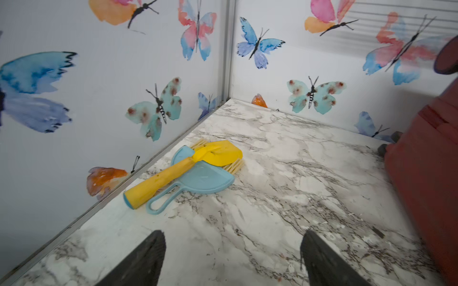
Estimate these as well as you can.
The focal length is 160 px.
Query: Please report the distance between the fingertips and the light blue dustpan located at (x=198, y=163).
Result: approx. 20.3 cm
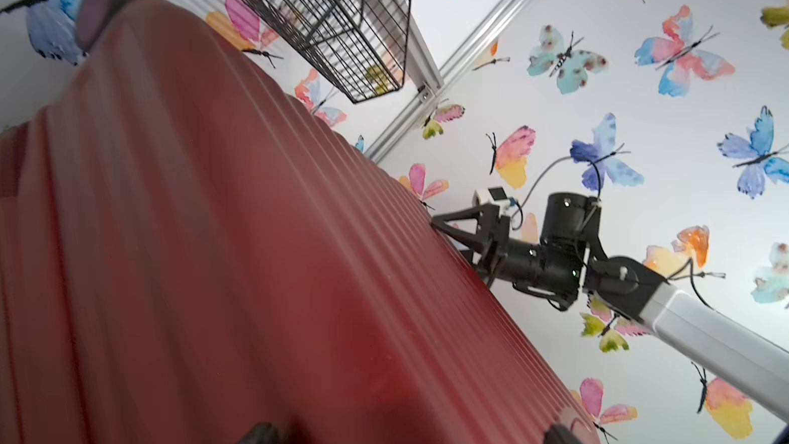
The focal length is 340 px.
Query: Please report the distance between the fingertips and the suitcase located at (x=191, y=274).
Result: approx. 9.4 cm
